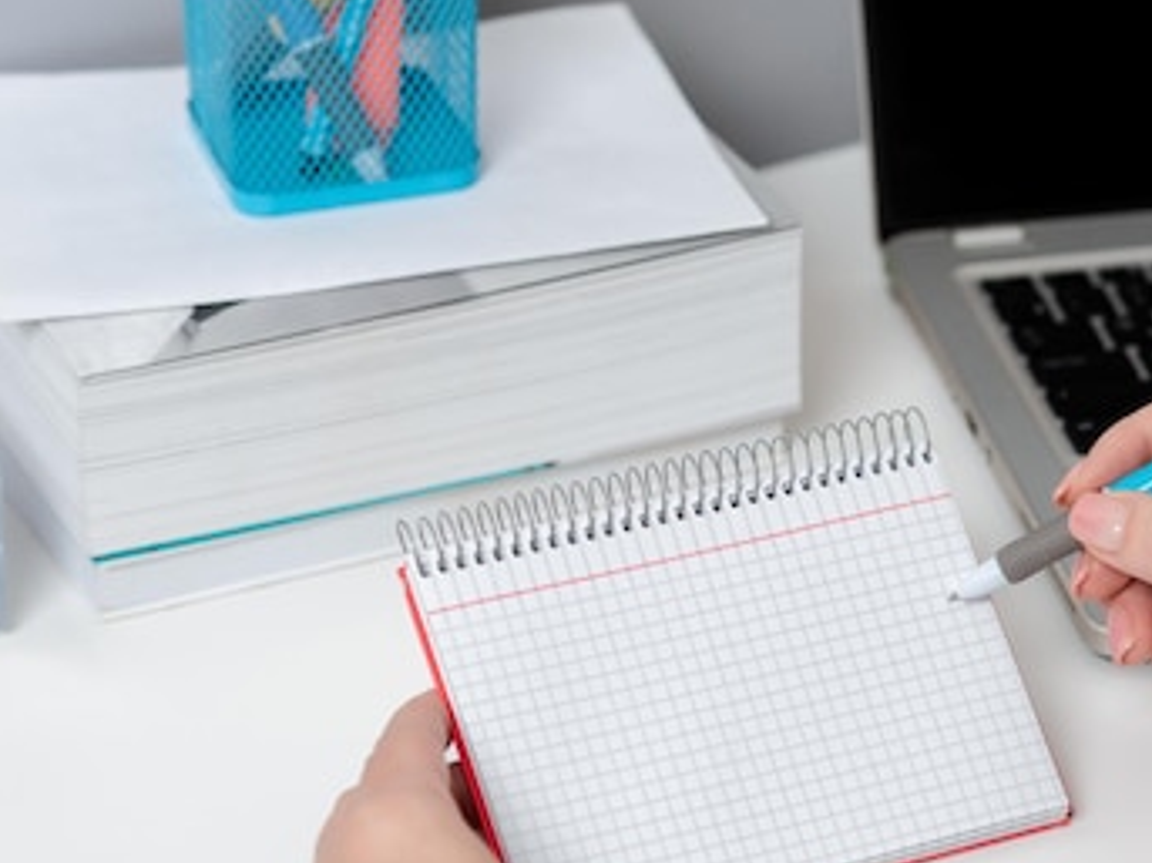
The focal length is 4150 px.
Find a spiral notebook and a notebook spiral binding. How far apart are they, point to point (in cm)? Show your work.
Spiral notebook: at (727, 673), depth ≈ 110.1 cm
Notebook spiral binding: at (666, 488), depth ≈ 112.3 cm
Difference across the image ≈ 5.2 cm
Depth difference = 112.3 − 110.1 = 2.2 cm
Total distance = √(difference across the image² + depth difference²) = √(5.2² + 2.2²) = 5.6 cm
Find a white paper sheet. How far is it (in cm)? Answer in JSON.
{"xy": [183, 233], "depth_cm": 118.7}
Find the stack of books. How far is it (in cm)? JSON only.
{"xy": [340, 391], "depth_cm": 116.0}
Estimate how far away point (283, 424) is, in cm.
115.9
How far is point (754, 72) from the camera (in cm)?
142.1
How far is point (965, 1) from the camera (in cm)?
127.9
